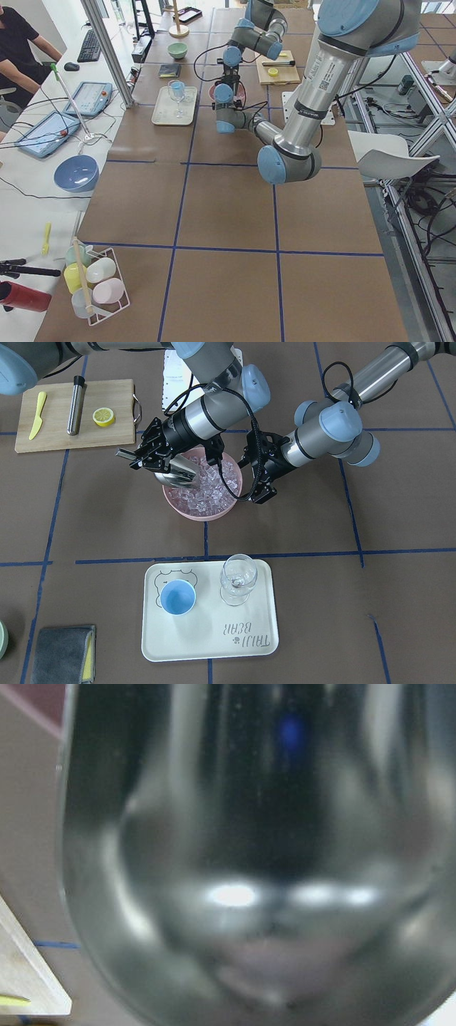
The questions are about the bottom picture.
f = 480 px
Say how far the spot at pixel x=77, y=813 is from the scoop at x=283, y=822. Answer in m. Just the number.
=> 0.041
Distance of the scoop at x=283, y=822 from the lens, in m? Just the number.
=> 0.082
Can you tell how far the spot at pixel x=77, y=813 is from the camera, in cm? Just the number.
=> 9.4
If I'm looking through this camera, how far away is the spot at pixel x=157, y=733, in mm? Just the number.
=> 86
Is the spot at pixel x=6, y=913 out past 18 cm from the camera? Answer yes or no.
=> Yes
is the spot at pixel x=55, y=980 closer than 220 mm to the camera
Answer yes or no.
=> No
